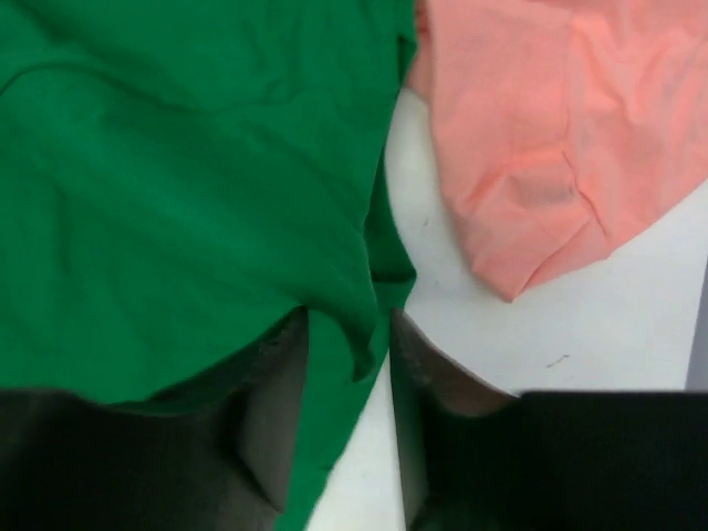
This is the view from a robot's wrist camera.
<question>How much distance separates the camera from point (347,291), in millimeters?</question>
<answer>209 millimeters</answer>
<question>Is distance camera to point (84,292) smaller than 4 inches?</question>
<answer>no</answer>
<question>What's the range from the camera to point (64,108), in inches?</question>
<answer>7.7 inches</answer>
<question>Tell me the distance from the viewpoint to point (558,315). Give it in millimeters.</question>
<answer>293 millimeters</answer>
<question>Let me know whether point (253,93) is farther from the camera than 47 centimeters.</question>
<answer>no</answer>
